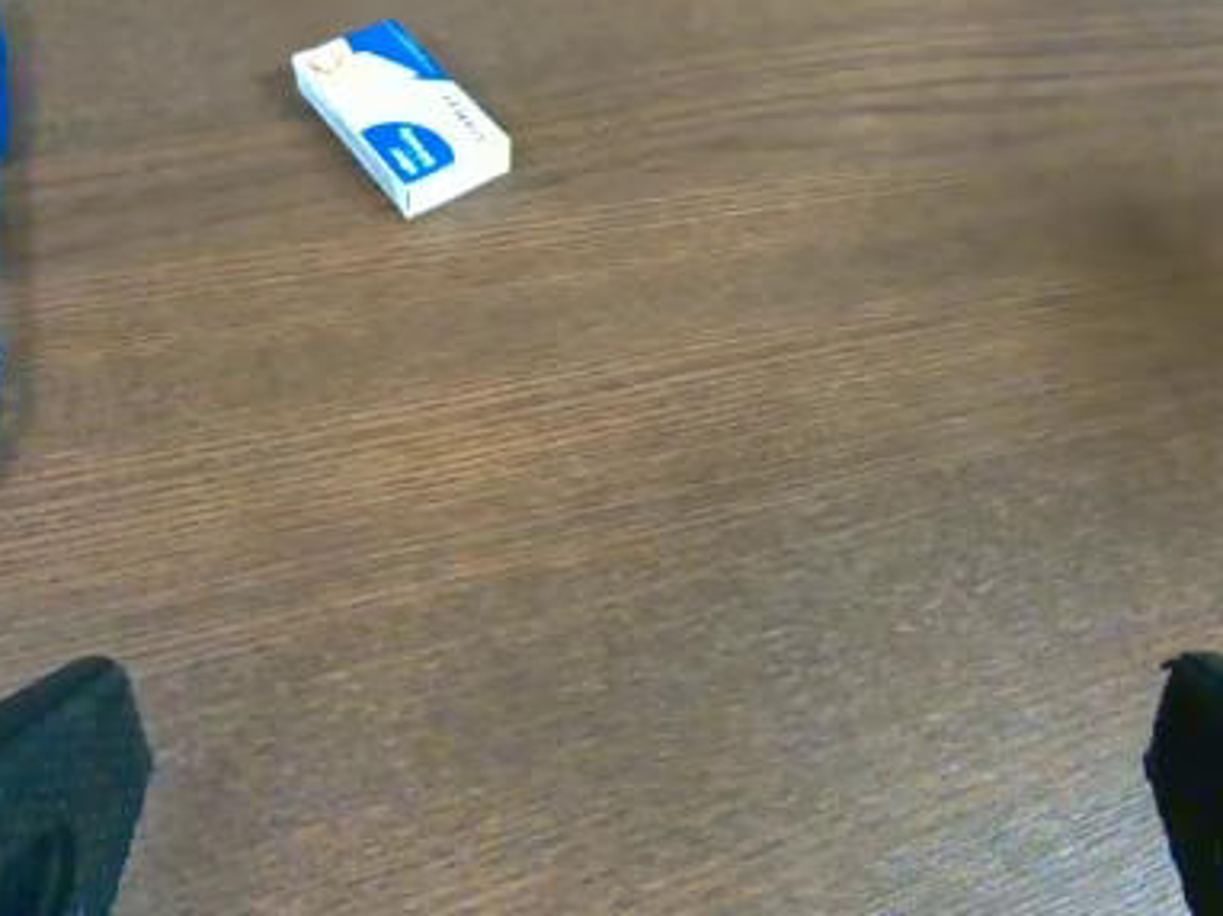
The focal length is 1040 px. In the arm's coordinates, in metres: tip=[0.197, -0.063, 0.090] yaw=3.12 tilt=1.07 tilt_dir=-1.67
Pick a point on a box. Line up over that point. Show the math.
Box: pixel (421, 132)
Going straight down, the gripper lands at: (565, 876)
Offset right in the image ≈ -0.045 m
Offset up in the image ≈ 0.159 m
Image right, in the arm's axes = (cos(yaw), sin(yaw)) = (cos(3.12), sin(3.12)) = (-1.000, 0.022)
Image up, in the arm's axes = (-sin(yaw), cos(yaw)) = (-0.022, -1.000)
Move = offset right × image right + offset up × image up = -0.045 × (-1.000, 0.022) + 0.159 × (-0.022, -1.000) = (0.042, -0.160) m
Goal = tip + move = (0.197, -0.063) + (0.042, -0.160) = (0.239, -0.223) m
Distance to move = √(0.042² + (-0.160)²) = 0.165 m
Lined up before the move (within 0.02 m)? 0.165 ≥ 0.02, so no
